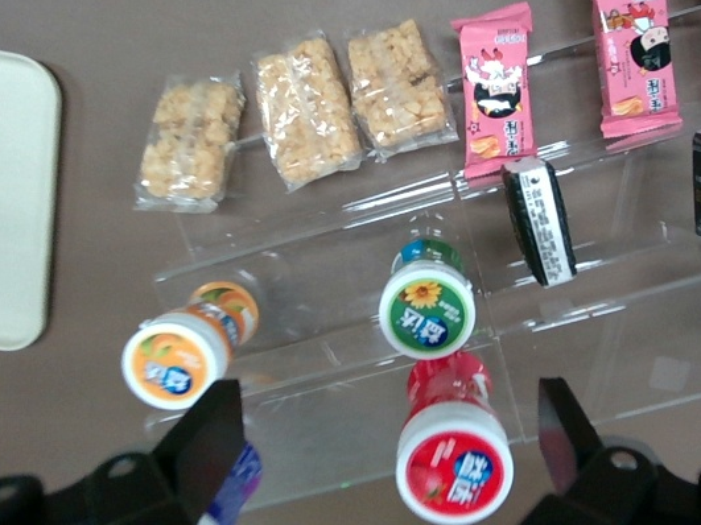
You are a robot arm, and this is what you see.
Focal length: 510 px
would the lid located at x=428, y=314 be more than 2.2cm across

yes

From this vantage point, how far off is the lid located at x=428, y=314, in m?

0.285m

